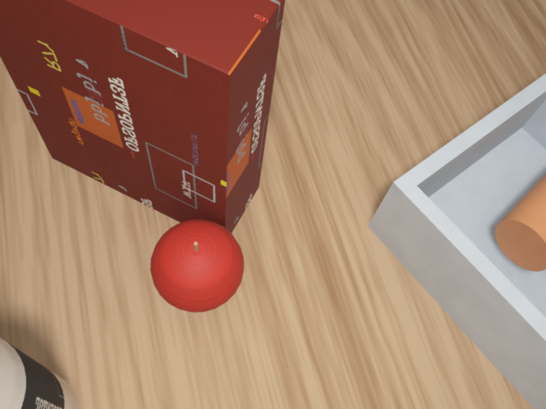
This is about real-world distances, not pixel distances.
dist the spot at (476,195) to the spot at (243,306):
0.223 metres
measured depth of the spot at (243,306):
0.411 metres
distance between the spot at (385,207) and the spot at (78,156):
0.240 metres
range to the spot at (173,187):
0.386 metres
